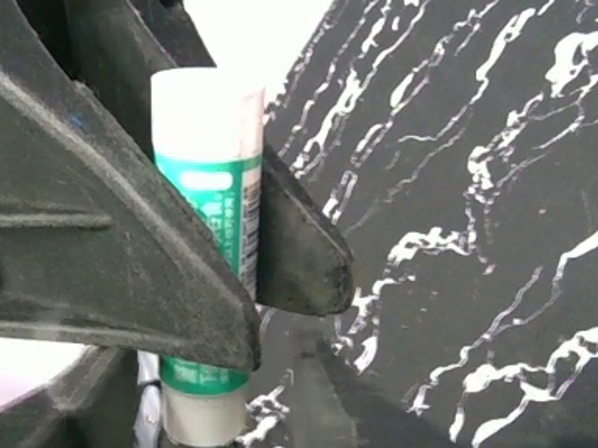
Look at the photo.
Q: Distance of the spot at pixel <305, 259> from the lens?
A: The estimated depth of the spot at pixel <305, 259> from the camera is 13.0 centimetres.
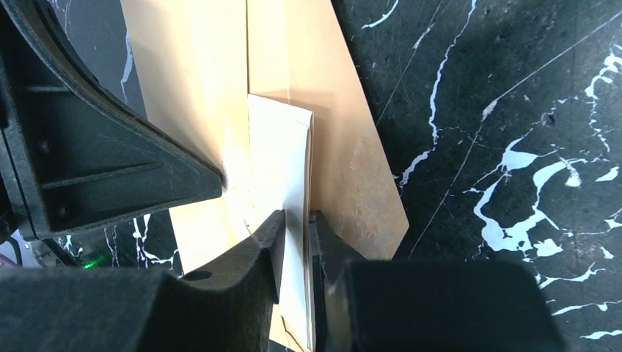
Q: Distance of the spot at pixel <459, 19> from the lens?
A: The estimated depth of the spot at pixel <459, 19> from the camera is 10.3 centimetres.
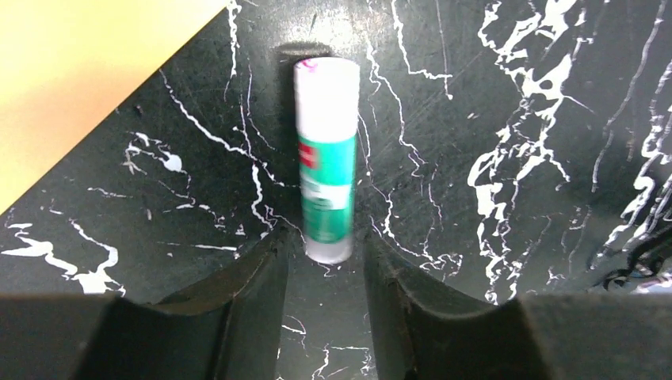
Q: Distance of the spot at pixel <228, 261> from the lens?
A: The estimated depth of the spot at pixel <228, 261> from the camera is 15.4 centimetres.
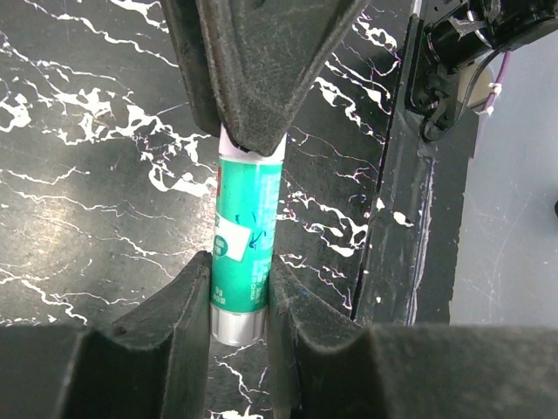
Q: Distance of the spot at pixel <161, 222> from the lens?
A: The estimated depth of the spot at pixel <161, 222> from the camera is 28.9 centimetres.
